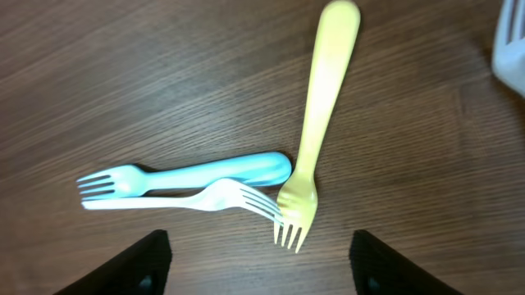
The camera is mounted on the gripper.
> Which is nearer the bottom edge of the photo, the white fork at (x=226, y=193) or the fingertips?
The fingertips are nearer the bottom of the photo than the white fork at (x=226, y=193).
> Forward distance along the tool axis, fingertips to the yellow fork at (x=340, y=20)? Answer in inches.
Around 3.7 in forward.
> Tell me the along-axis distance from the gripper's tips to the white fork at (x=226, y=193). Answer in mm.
About 76 mm.
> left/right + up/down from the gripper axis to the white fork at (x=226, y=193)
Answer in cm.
The sideways and vertical offset from the gripper's axis to the white fork at (x=226, y=193) is 2.3 cm to the left and 3.4 cm down.
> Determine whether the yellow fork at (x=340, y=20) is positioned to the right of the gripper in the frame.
yes
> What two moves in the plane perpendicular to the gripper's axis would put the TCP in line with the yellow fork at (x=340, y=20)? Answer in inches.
It's 1.7 in to the right and 2.8 in up.
